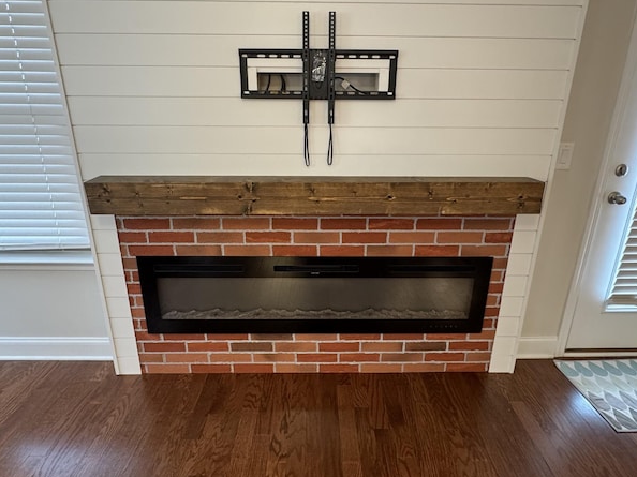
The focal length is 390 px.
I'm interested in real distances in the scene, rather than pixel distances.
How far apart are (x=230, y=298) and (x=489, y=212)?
1.31 meters

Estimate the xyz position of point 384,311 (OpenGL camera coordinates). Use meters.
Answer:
(0.34, -0.38, -2.03)

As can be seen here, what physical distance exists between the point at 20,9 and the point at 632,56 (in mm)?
2754

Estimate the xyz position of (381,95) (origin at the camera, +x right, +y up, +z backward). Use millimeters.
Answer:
(266, 604, -1654)

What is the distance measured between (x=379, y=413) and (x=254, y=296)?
32.2 inches

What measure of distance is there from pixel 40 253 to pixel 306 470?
1.73 m

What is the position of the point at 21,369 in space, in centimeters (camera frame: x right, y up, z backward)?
(-159, -70, -216)

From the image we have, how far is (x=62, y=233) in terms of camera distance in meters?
2.07

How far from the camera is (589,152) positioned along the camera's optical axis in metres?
1.90

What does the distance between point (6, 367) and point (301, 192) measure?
75.3 inches

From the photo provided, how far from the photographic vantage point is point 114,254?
1898 mm

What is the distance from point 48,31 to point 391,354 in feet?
6.94

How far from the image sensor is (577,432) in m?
1.76

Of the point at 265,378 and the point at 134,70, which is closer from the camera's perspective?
the point at 134,70

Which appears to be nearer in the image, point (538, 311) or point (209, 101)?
point (209, 101)

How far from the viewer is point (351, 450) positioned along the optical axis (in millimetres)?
1665

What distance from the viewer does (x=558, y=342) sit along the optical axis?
2233mm

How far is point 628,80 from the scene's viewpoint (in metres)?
1.79

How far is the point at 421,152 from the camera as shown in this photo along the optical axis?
1751 mm

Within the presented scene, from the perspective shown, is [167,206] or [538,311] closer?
[167,206]

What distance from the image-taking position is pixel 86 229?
2085 millimetres
